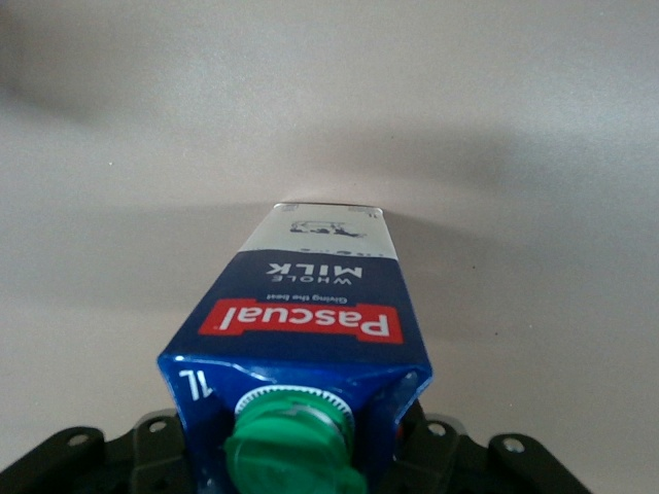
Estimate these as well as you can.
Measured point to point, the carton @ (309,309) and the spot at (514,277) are 213 mm apart.
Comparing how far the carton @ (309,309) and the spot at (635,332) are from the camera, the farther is the spot at (635,332).
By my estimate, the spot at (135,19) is 241 mm from the camera.
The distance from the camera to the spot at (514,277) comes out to 290 mm.
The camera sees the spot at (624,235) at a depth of 279 mm.
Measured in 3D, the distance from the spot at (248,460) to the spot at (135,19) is 260 mm.
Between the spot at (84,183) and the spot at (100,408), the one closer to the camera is the spot at (84,183).
